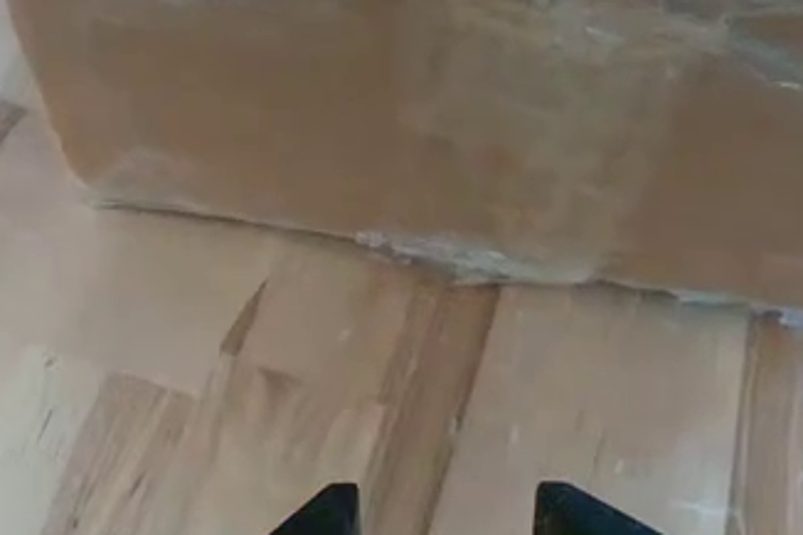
Question: depth of the box at x=555, y=119
[A] 15.7 centimeters
[B] 58.8 centimeters
[C] 30.4 centimeters
[D] 8.1 centimeters
Answer: [A]

Question: Does the box at x=555, y=119 lie left or right of the jaws?
[A] right
[B] left
Answer: [A]

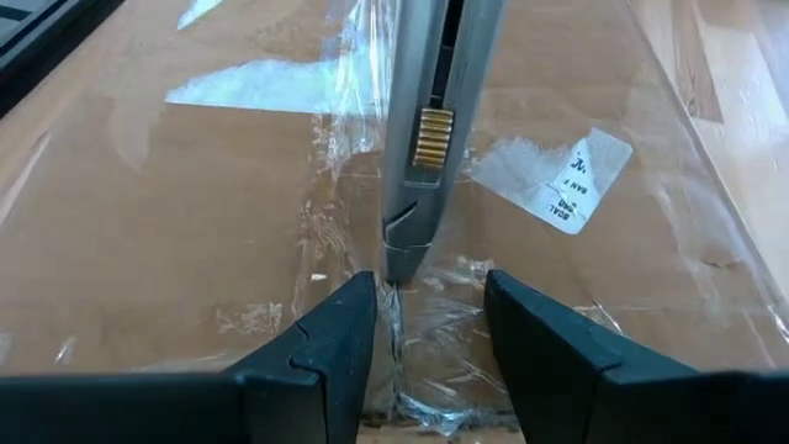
Question: depth of the brown cardboard box at x=190, y=211
[A] 90.4 centimeters
[B] 14.3 centimeters
[C] 26.4 centimeters
[D] 48.9 centimeters
Answer: [B]

Question: Does the brown cardboard box at x=190, y=211 lie left or right of the jaws?
[A] right
[B] left
Answer: [B]

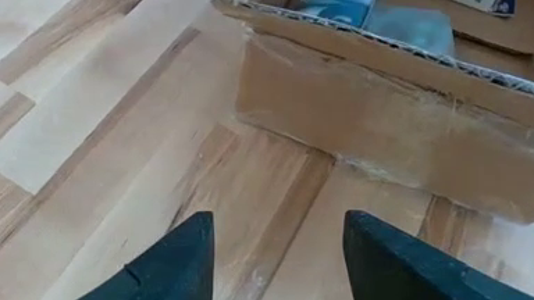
Question: depth of the brown cardboard box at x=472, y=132
[A] 6.9 centimeters
[B] 10.4 centimeters
[C] 23.9 centimeters
[D] 15.8 centimeters
Answer: [C]

Question: Does the brown cardboard box lie left or right of the jaws?
[A] right
[B] left
Answer: [A]

